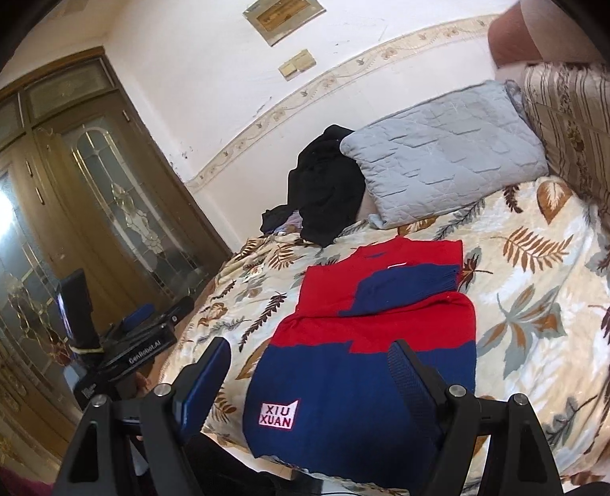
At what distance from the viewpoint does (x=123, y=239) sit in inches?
42.77

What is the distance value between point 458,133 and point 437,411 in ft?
2.31

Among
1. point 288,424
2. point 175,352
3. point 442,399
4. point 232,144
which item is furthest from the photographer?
point 232,144

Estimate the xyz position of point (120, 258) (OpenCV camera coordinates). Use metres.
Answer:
(-1.002, 0.028, 1.053)

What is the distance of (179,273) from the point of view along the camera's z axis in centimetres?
133.4

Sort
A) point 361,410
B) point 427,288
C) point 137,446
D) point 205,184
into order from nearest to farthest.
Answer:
1. point 137,446
2. point 361,410
3. point 427,288
4. point 205,184

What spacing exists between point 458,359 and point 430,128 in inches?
23.79

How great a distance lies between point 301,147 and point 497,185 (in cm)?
89.5

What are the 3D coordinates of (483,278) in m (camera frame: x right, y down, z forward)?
(0.317, 0.045, 0.349)

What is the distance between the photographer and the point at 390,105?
85.4 centimetres

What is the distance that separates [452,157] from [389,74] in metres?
0.53

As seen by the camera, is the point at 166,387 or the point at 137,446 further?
the point at 137,446

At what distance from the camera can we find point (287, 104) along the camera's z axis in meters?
1.02

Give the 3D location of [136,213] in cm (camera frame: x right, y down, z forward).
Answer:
(-98.8, -23.1, 118.3)

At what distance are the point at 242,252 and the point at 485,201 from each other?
984 millimetres

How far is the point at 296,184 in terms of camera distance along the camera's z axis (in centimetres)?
107.2

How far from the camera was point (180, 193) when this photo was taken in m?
1.45

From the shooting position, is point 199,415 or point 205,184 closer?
point 199,415

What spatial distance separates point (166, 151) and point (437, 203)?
5.328 ft

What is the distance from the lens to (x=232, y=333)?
0.63 metres

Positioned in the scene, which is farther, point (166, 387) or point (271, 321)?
point (271, 321)

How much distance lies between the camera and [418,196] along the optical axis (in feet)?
1.90

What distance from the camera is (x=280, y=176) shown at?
1.27 meters
